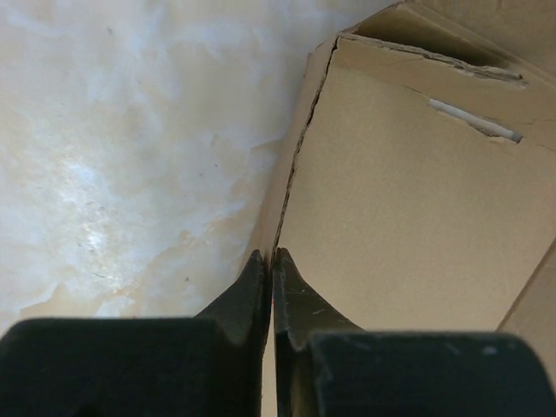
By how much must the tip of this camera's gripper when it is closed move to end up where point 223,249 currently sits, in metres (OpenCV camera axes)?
(-0.027, 0.003, 0.050)

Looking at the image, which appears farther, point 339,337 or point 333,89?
point 333,89

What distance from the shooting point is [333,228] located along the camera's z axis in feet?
0.612

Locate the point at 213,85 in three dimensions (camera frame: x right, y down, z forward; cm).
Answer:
(-2.9, -5.6, 17.0)

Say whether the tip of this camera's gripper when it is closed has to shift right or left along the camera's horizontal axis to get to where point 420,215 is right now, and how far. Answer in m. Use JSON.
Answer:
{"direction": "right", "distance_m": 0.075}

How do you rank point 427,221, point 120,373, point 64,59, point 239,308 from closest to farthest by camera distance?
point 120,373
point 239,308
point 64,59
point 427,221

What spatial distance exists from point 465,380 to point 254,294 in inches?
2.74

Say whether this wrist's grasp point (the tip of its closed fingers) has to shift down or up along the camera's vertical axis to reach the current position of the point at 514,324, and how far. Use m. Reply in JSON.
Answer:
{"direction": "down", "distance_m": 0.052}

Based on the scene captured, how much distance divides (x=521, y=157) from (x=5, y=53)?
0.245 metres

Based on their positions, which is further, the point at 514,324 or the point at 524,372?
the point at 514,324

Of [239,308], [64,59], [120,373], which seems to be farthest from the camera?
[64,59]

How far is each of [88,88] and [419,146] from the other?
15.3 cm

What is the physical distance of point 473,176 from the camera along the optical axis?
0.190m

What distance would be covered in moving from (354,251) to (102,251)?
129mm

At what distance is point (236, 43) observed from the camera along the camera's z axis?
6.50 inches

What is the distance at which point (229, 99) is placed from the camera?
0.173m

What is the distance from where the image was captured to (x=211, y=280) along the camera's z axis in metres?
0.205

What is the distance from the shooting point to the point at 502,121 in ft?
0.592

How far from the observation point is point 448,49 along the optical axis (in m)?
0.166

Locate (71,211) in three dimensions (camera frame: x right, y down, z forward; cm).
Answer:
(-10.0, 0.1, 18.0)

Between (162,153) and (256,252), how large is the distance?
7.4 centimetres

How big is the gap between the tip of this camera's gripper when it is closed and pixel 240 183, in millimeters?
53

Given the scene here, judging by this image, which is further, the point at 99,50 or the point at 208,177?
the point at 208,177

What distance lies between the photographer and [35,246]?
183 millimetres

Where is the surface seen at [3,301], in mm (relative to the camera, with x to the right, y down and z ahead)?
(-143, 49, 191)

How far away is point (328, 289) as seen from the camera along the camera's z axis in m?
0.199

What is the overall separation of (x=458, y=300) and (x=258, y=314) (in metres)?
0.174
